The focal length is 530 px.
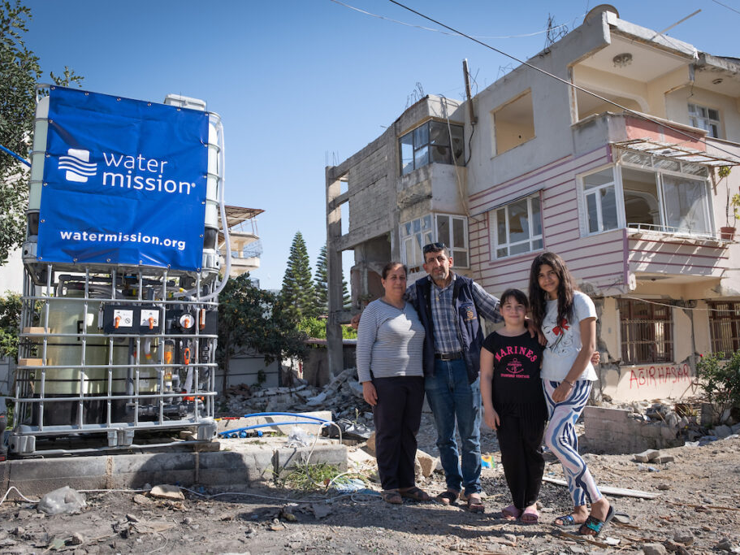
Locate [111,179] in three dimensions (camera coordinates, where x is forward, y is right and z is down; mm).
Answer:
(5478, -2665, -1014)

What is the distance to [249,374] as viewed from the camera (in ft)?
74.4

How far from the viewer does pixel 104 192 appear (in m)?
5.43

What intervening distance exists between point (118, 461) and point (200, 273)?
6.61ft

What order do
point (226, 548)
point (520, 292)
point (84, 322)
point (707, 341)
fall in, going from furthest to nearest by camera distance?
point (707, 341), point (84, 322), point (520, 292), point (226, 548)

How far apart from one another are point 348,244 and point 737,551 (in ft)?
62.6

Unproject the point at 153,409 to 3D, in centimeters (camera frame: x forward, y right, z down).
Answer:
(570, -233, 142)

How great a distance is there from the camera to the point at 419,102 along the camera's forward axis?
1807 cm

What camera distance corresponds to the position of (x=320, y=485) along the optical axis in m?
5.15

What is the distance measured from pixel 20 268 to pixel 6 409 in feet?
68.8

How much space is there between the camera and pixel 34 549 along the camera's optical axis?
3480 millimetres

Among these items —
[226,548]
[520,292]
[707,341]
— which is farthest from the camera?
[707,341]

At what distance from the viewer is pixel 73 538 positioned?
11.8ft

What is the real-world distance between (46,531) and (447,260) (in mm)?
3687

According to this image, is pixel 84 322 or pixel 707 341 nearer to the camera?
pixel 84 322

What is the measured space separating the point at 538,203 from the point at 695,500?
1089 centimetres

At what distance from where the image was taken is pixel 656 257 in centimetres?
1271

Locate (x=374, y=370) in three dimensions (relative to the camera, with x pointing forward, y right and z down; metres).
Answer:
(4.52, 0.03, 0.79)

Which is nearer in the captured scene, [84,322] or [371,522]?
[371,522]

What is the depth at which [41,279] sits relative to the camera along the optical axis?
5.59 meters

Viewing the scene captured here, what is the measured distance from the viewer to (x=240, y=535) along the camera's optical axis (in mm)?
3719

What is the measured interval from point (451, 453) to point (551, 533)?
983 mm

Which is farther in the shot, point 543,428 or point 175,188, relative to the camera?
point 175,188
